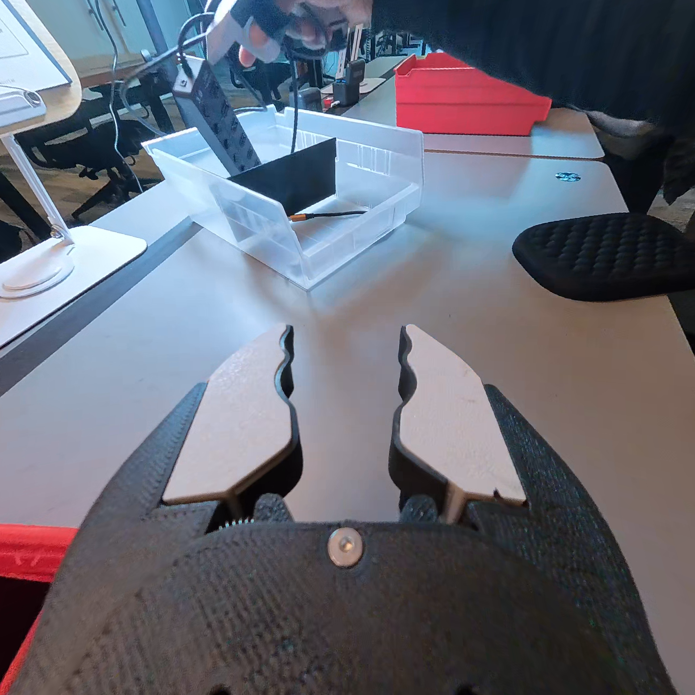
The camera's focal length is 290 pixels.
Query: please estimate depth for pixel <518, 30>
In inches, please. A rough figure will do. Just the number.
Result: 10
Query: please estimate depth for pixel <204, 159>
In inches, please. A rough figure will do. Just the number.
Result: 17
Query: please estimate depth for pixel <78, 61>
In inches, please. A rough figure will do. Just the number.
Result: 63
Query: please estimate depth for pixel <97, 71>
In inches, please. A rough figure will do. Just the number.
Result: 52
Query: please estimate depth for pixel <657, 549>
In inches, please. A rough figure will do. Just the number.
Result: 7
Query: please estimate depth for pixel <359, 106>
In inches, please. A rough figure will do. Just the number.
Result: 32
